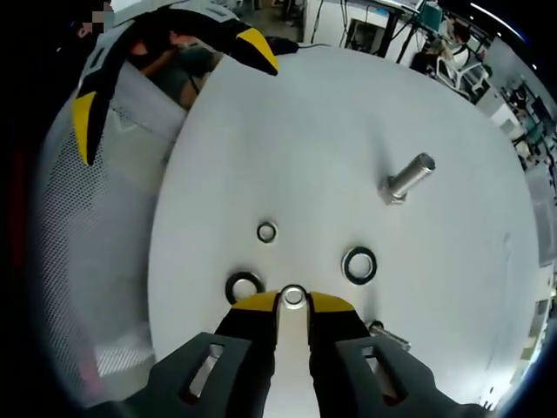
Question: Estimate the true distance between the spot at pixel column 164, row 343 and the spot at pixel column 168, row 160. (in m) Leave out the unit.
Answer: 0.212

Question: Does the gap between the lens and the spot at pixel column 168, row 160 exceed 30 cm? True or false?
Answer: false

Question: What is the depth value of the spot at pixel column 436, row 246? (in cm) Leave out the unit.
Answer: 15.5

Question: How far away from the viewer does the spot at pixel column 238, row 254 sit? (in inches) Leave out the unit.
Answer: 6.1

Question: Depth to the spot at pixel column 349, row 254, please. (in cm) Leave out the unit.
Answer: 15.4

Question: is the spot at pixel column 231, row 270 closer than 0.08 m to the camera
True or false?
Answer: false

